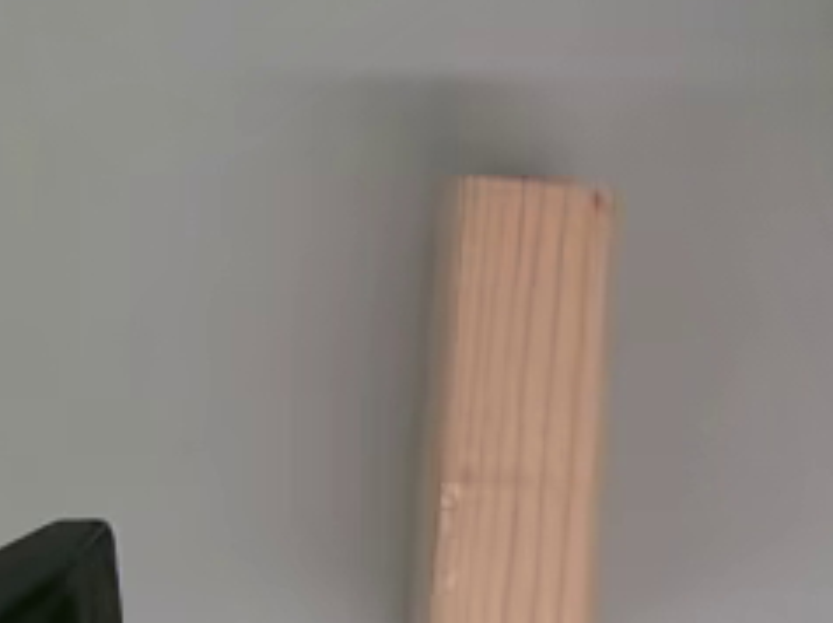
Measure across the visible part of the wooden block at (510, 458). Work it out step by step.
True size ~ 3.9 cm
Edge pixels: (427, 453), (601, 464)
Size in the image = sqrt((601 - 427)**2 + (464 - 453)**2) = 174 px
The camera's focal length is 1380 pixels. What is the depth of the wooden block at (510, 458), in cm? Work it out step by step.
Depth = focal length * true size / size in the image = 1380 * 3.9 / 174 = 30.9 cm
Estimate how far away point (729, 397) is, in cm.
37.0
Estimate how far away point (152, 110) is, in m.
0.352
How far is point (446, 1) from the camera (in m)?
0.361
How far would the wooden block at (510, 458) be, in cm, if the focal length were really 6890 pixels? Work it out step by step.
Depth = focal length * true size / size in the image = 6890 * 3.9 / 174 = 154.4 cm
